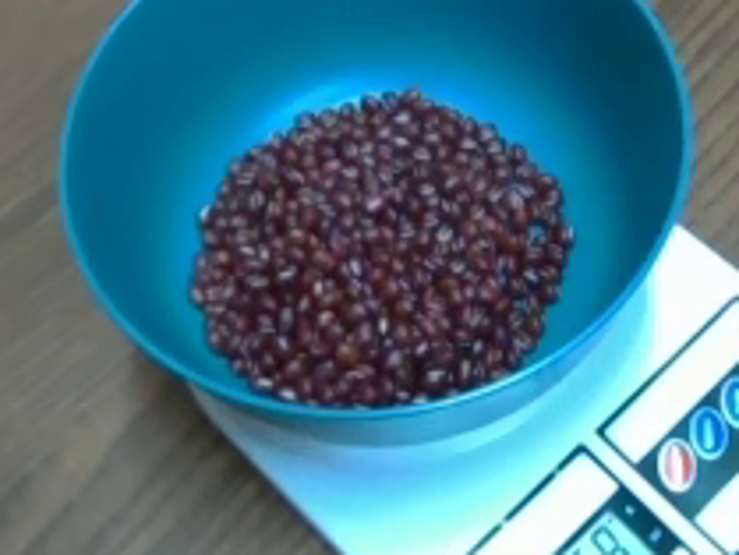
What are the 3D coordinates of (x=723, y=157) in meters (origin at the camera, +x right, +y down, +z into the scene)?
(0.127, -0.043, 0.408)

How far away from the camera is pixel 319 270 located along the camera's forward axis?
1.125 ft

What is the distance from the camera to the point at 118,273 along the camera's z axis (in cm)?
31.5

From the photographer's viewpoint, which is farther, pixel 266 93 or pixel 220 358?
pixel 266 93

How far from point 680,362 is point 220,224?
5.84 inches

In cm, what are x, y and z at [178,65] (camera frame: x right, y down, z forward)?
(-5.6, -6.3, 35.4)

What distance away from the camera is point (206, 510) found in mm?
367

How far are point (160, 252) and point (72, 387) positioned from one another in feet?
0.244

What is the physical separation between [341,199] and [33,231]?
0.445 ft

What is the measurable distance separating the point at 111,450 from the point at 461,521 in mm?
123

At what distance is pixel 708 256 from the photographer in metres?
0.365

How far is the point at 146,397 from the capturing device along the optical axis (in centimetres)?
39.0

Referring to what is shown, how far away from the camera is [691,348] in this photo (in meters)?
0.350

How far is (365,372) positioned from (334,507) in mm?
44

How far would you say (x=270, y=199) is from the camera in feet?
1.184

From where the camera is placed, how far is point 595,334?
27.1 cm

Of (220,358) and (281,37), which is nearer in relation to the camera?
(220,358)

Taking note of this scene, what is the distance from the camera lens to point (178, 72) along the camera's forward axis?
35.5cm

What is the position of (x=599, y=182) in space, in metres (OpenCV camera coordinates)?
(0.071, -0.029, 0.351)

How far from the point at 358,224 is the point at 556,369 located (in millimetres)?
95
